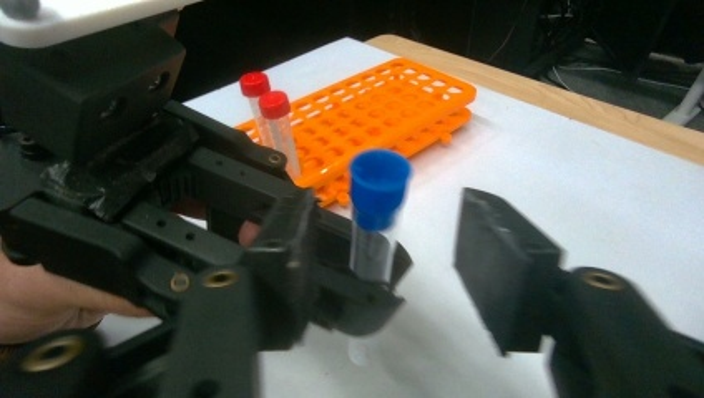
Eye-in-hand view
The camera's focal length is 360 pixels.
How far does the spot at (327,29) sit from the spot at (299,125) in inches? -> approximately 44.3 in
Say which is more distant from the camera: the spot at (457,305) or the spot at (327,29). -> the spot at (327,29)
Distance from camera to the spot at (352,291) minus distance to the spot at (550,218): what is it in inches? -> approximately -7.6 in
